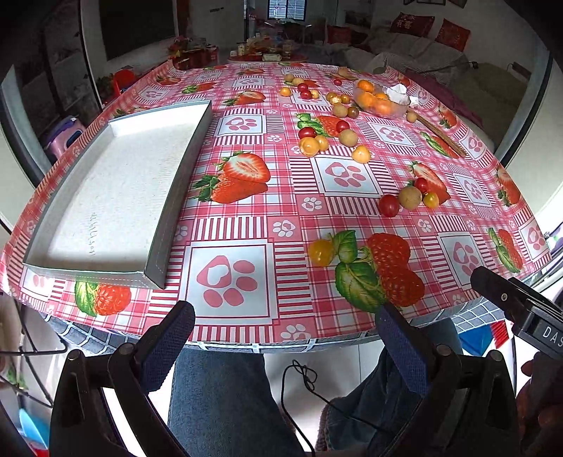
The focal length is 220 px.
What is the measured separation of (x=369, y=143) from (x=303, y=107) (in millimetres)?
145

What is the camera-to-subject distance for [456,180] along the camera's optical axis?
26.4cm

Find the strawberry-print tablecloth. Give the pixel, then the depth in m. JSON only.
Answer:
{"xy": [281, 218], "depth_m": 0.196}

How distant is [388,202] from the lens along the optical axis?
0.194 meters

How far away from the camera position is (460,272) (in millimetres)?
171

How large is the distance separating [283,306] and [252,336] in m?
0.032

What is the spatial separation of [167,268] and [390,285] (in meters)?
0.187

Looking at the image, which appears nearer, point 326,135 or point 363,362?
point 326,135

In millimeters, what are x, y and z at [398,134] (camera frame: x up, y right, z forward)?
(189, 205, 315)

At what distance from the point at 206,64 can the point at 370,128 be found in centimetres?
383.5

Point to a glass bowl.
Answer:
(381,102)

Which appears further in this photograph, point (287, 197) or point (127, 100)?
point (127, 100)

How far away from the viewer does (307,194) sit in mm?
215

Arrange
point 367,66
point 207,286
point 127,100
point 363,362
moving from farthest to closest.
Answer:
point 367,66 → point 363,362 → point 127,100 → point 207,286

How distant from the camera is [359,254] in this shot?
180mm

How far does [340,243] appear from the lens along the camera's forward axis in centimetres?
18.5

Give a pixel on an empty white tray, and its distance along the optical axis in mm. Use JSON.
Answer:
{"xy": [116, 190], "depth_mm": 203}

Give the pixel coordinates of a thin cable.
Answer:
[307,378]

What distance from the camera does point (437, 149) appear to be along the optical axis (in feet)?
1.014

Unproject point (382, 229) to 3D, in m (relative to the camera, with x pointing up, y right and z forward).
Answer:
(0.011, 0.097, 0.197)

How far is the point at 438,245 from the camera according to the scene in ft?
0.623
